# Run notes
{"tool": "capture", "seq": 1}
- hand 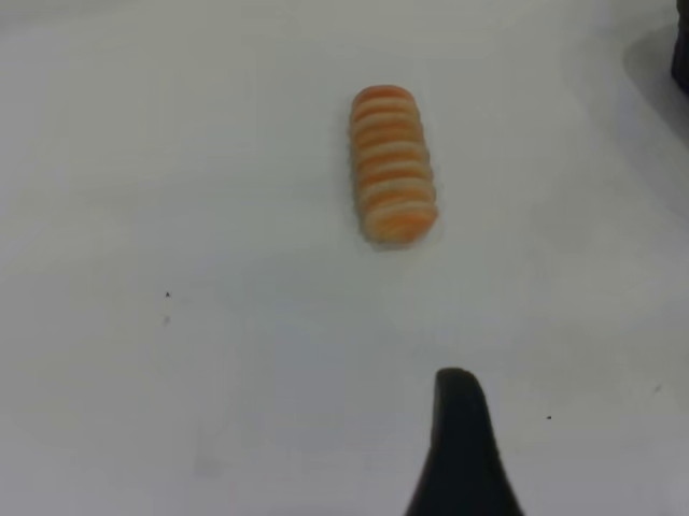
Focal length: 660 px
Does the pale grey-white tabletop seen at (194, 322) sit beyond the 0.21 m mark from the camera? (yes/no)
yes

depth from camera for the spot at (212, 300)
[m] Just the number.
0.508

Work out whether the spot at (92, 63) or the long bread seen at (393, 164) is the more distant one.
spot at (92, 63)

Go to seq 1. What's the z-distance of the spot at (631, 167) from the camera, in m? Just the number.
0.583

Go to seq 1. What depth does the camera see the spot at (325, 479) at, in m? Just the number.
0.455

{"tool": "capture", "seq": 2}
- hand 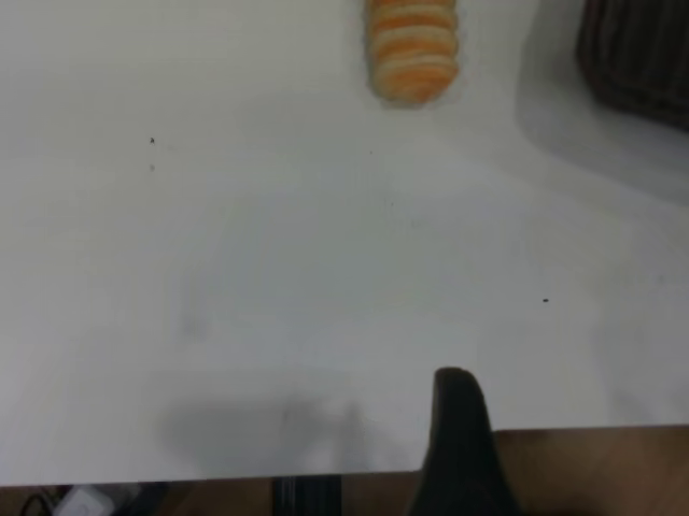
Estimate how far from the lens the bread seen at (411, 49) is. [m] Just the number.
0.452

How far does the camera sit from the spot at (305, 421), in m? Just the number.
0.439

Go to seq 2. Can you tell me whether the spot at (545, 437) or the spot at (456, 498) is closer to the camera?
spot at (456, 498)

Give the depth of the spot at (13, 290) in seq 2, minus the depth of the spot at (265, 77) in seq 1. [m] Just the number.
-0.168

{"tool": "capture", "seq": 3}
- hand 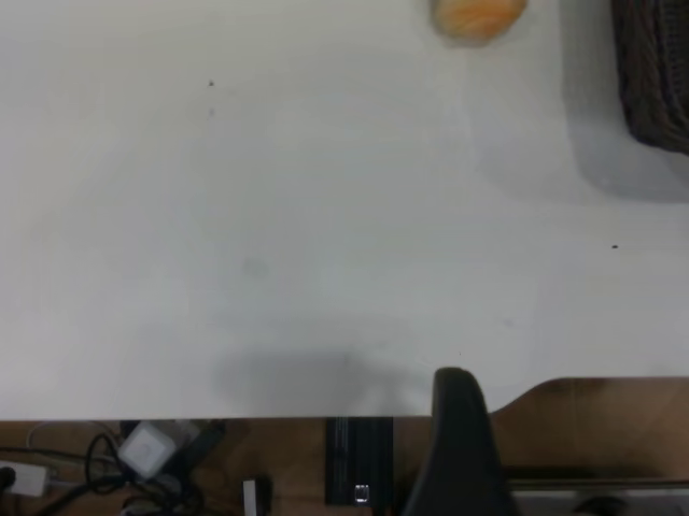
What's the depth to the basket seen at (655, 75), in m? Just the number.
0.369

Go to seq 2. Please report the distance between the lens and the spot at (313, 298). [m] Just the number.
0.454

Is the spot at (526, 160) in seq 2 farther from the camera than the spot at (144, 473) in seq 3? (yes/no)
no

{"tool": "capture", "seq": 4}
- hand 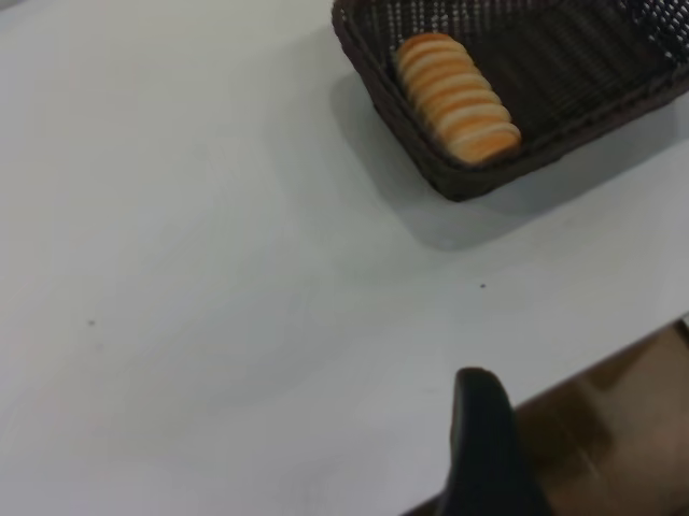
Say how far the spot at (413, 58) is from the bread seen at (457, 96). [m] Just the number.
0.057

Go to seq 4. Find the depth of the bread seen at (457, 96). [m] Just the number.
0.494

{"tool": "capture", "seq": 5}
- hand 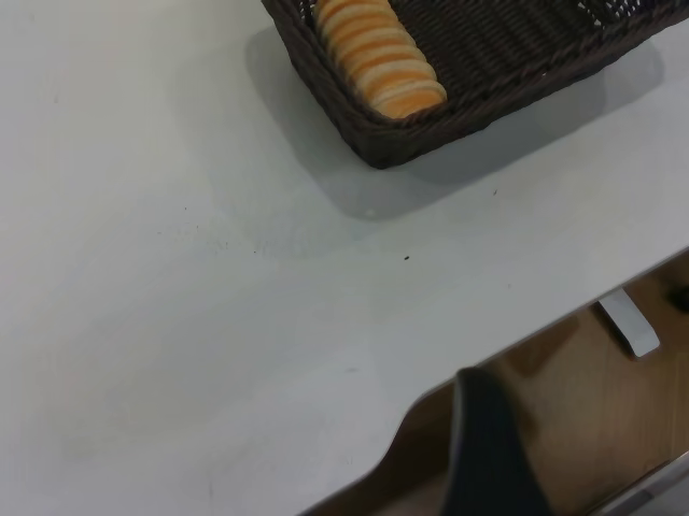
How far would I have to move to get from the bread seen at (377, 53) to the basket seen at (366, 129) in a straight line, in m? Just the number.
0.088

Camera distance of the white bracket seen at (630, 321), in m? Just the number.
1.349

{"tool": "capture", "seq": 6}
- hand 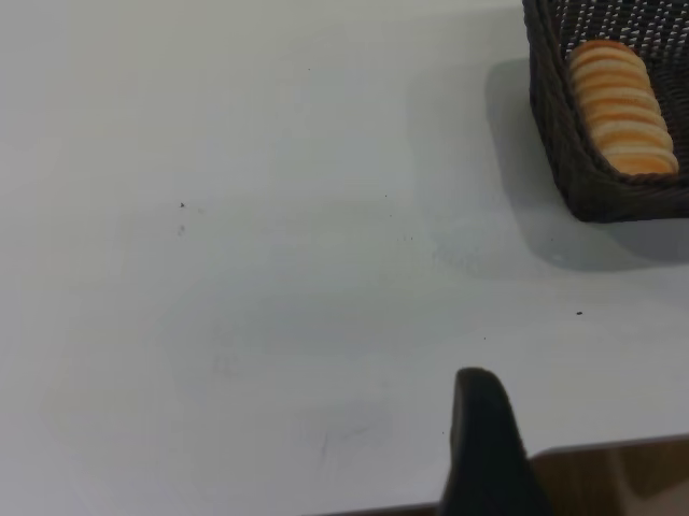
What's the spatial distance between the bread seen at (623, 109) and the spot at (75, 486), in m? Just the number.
0.435

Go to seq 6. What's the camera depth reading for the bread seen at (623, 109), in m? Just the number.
0.458

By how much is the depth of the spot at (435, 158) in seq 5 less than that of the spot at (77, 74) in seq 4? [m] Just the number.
0.106

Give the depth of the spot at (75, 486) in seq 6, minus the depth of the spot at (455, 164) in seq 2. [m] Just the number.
-0.073

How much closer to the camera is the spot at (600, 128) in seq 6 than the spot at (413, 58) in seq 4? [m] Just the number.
0.073

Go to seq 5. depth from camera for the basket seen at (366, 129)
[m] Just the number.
0.396

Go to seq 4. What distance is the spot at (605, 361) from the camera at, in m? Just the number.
0.477

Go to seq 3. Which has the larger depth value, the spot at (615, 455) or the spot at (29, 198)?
spot at (615, 455)

